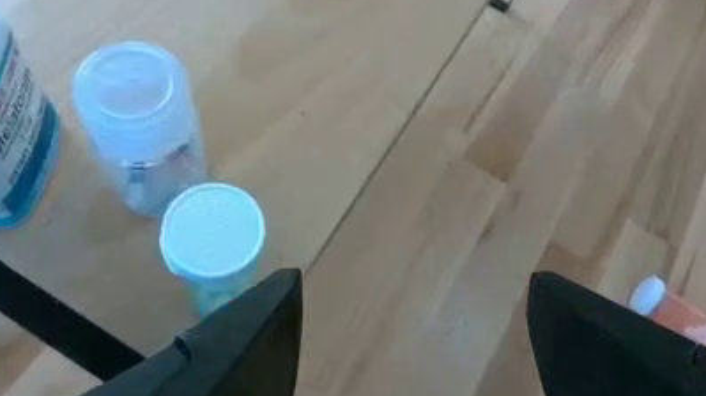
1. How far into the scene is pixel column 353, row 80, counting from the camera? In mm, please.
249
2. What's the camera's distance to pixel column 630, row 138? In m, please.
0.44
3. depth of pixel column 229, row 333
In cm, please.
8
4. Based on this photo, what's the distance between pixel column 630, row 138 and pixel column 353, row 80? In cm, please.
29
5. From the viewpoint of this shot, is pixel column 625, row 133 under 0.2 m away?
no
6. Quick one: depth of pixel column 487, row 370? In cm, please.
35
